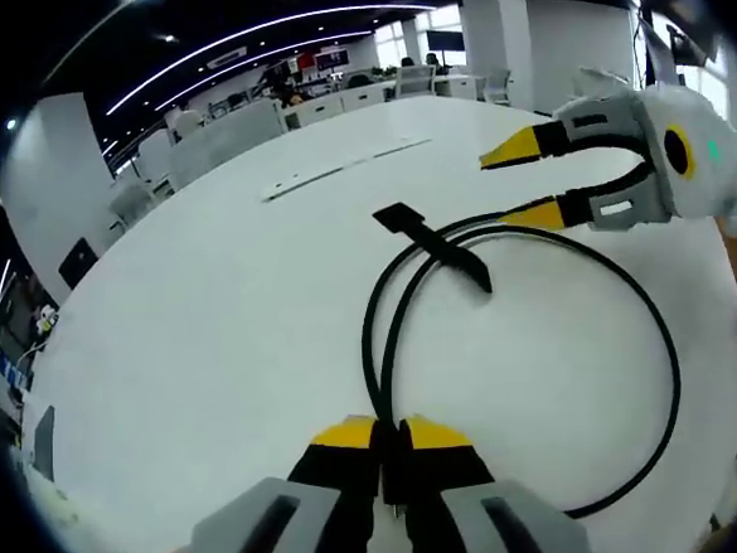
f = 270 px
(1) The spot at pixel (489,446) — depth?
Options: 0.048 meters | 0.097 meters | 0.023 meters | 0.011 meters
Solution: 0.097 meters
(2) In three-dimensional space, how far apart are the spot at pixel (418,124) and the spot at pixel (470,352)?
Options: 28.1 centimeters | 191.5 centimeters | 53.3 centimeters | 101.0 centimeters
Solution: 53.3 centimeters
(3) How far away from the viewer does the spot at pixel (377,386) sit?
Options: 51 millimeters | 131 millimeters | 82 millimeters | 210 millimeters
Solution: 131 millimeters
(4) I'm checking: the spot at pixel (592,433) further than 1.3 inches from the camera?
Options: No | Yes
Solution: Yes
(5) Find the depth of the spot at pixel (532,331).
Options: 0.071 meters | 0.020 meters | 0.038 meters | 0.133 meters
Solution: 0.133 meters
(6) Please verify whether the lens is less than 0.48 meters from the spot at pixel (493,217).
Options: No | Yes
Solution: Yes
